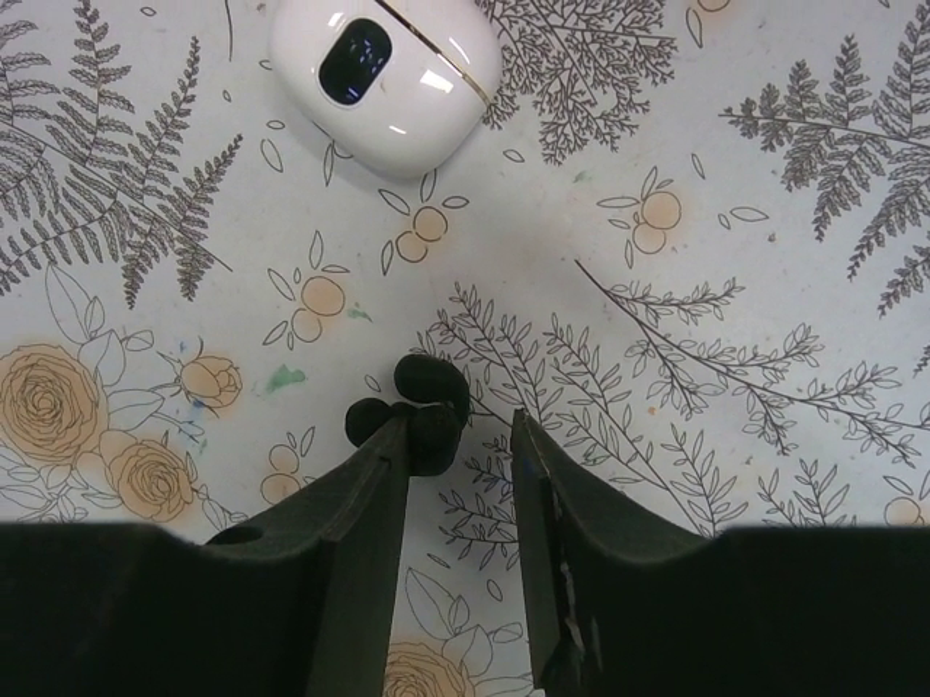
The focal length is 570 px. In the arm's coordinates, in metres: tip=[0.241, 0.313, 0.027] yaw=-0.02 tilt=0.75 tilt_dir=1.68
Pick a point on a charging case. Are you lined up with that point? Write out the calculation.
Charging case: at (395, 76)
Spot straight below the gripper: (463, 422)
Error right in the image ~ -0.013 m
Error up in the image ~ 0.085 m
Image right, in the arm's axes = (cos(yaw), sin(yaw)) = (cos(-0.02), sin(-0.02)) = (1.000, -0.020)
Image up, in the arm's axes = (-sin(yaw), cos(yaw)) = (0.020, 1.000)
Move = error right * image right + error up * image up = -0.013 * (1.000, -0.020) + 0.085 * (0.020, 1.000) = (-0.011, 0.085) m
New position = tip + move = (0.241, 0.313) + (-0.011, 0.085) = (0.230, 0.398) m
Length of the move = sqrt((-0.011)**2 + 0.085**2) = 0.086 m
Lined up (within 0.02 m)? 0.086 >= 0.02, so no
